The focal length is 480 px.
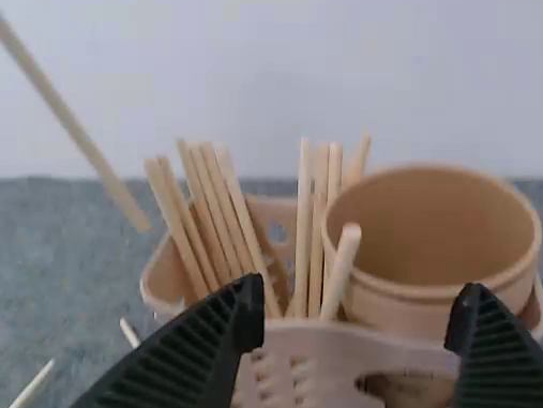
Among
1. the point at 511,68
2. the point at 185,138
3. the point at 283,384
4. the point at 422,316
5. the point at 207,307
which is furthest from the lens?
the point at 185,138

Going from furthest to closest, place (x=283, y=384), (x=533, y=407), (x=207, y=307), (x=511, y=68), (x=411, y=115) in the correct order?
(x=411, y=115)
(x=511, y=68)
(x=283, y=384)
(x=207, y=307)
(x=533, y=407)

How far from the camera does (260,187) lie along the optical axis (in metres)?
0.48

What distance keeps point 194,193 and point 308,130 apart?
28.0 cm

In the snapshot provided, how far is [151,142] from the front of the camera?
20.23 inches

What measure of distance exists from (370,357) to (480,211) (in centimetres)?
7.5

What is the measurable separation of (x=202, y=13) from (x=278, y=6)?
0.07m

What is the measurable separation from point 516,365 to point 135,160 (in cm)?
48.6

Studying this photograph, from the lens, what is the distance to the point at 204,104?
479 millimetres

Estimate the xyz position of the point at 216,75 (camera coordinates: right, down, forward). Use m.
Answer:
(-0.051, -0.121, 0.458)

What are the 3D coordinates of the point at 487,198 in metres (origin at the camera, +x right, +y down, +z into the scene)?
(0.086, -0.002, 0.189)

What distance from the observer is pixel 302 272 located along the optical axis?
8.77 inches

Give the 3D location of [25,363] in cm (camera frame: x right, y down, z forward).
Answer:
(-16.9, 11.0, 34.7)

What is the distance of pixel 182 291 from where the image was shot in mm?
207

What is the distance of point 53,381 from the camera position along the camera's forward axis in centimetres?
33.4

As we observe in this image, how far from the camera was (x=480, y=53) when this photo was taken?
41.0 centimetres

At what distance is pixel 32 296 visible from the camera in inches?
15.48

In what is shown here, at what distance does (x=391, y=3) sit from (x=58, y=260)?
353mm

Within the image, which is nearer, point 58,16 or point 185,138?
point 58,16

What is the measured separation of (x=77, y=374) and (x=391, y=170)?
0.856 feet

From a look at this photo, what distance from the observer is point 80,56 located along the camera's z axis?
46.3cm

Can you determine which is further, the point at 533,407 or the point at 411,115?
the point at 411,115

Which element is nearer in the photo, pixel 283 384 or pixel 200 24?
pixel 283 384
